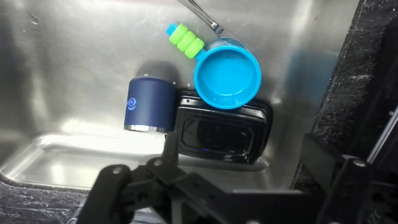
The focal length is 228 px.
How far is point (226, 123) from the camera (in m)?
0.433
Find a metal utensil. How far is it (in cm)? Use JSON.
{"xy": [199, 12], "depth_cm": 39.1}
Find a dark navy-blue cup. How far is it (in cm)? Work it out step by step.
Location: (150, 104)
Edges: (148, 131), (154, 76)
Size in pixels = √((154 - 148)² + (131 - 76)²) = 55 px
Physical size ≈ 9.6 cm
Distance from the camera = focal length · physical size / size in pixels = 228 · 9.6 / 55 = 39.8 cm
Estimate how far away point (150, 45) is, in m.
0.429
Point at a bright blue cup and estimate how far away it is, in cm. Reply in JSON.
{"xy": [227, 77], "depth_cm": 44.7}
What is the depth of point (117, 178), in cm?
10.1
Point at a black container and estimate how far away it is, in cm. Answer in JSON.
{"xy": [217, 134], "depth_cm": 44.6}
